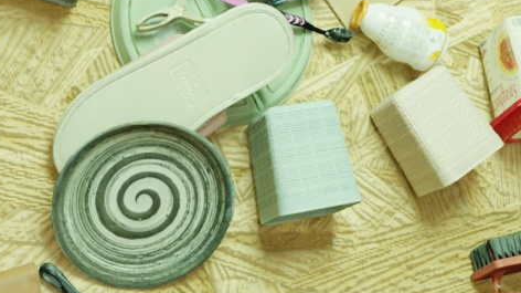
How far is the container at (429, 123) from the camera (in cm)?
111.6
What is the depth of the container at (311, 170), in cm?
105.5
